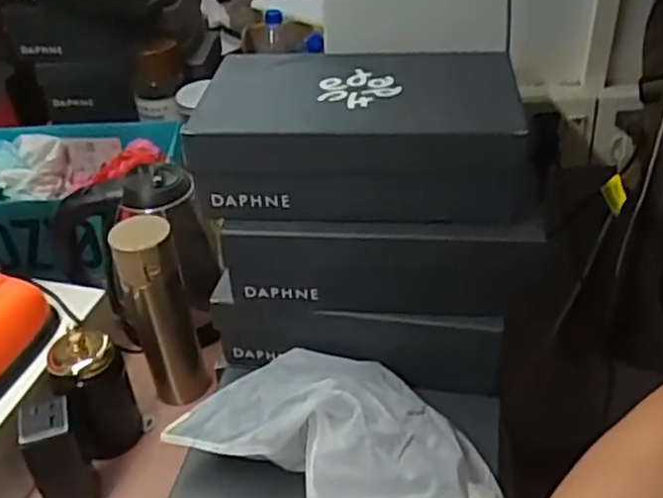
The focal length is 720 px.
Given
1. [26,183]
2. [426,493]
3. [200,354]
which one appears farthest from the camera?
[26,183]

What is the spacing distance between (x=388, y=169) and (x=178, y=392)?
0.413 m

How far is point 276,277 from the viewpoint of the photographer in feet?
2.265

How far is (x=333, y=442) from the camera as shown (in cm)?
59.7

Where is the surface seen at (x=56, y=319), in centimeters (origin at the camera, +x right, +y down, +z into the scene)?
(-30.9, 7.9, 81.9)

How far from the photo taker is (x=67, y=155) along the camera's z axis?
1.144 m

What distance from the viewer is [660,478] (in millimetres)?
419

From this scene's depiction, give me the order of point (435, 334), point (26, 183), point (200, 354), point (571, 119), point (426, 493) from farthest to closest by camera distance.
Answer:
point (26, 183)
point (200, 354)
point (571, 119)
point (435, 334)
point (426, 493)

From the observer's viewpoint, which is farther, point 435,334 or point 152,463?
point 152,463

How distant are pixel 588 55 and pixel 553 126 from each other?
0.081 meters

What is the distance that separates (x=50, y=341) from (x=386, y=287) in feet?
1.247

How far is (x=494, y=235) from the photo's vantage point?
2.119 feet

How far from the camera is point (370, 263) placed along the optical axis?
66.6cm

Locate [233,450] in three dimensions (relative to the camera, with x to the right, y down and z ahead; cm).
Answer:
(-8.7, 17.8, 63.6)

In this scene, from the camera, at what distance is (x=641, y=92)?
0.746 metres

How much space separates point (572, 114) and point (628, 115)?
0.059 m

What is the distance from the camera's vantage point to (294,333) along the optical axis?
737 mm

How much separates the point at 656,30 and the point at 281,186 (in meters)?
0.416

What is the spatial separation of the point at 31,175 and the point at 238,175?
0.598 m

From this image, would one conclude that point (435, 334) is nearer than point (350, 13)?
Yes

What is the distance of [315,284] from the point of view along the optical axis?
2.262 feet

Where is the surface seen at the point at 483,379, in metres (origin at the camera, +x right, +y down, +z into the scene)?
(0.165, 0.142, 0.775)

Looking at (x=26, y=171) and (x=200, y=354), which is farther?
(x=26, y=171)
